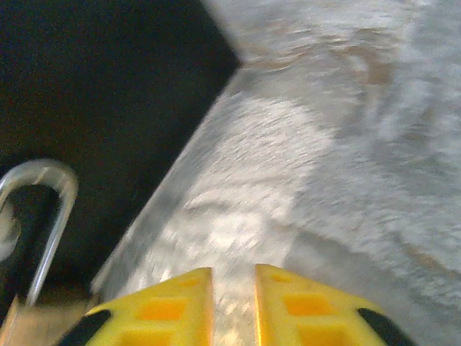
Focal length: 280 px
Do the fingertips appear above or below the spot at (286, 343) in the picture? above
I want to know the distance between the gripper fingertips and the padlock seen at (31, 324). 3.1 inches
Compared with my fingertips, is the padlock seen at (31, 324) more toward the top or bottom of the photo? bottom
